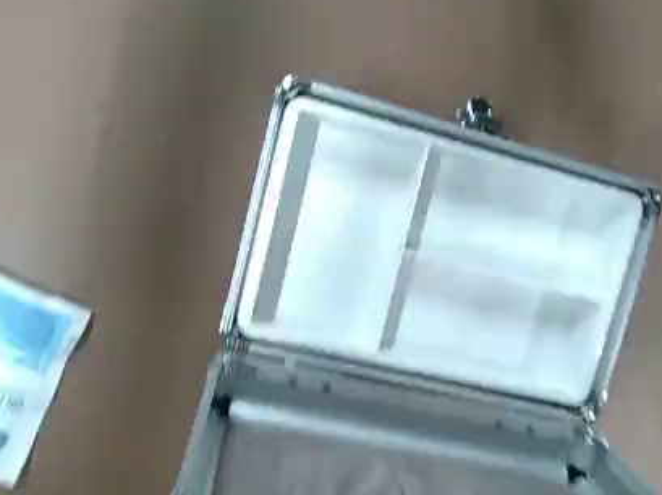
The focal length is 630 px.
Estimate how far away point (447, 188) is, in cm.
40.2
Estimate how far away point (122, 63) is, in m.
0.442
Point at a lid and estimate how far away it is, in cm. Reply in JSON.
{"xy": [418, 245], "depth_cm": 40.9}
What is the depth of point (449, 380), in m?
0.411
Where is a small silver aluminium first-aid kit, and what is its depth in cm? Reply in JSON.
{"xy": [432, 293], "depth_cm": 41.6}
